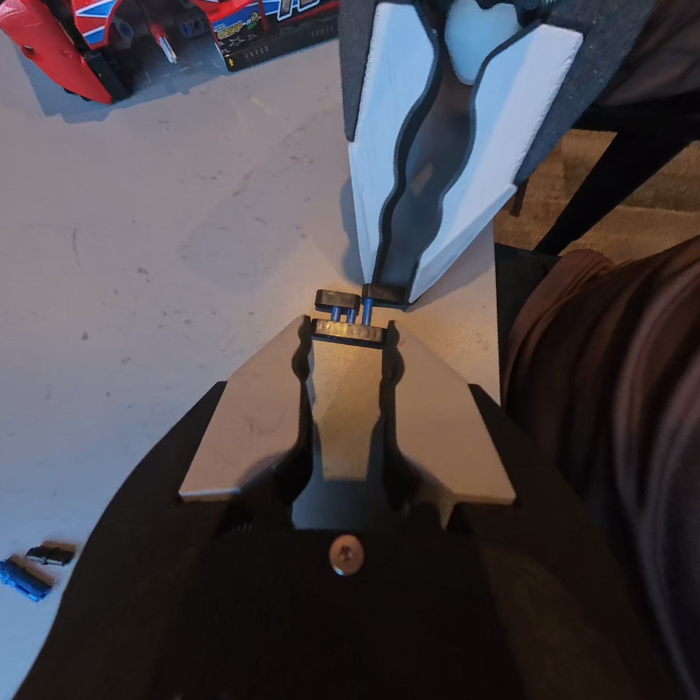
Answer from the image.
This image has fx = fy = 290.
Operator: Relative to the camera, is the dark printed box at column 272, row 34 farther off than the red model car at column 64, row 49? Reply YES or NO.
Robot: YES
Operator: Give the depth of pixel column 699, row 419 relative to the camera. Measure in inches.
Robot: 5.1 inches
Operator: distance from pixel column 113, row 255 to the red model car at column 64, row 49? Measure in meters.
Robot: 0.104 meters
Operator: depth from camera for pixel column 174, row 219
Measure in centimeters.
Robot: 16.4 centimeters
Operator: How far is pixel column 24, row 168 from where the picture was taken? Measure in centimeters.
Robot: 16.6 centimeters
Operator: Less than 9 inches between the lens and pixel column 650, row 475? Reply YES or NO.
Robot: YES
